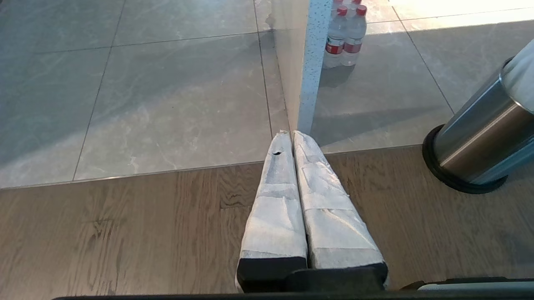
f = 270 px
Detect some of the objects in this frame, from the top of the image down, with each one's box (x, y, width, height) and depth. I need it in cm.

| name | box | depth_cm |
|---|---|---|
| clear plastic water bottle | [340, 5, 27, 61] | 89.1 |
| clear plastic water bottle | [323, 5, 25, 63] | 91.0 |
| metal trash can | [423, 58, 111, 136] | 60.6 |

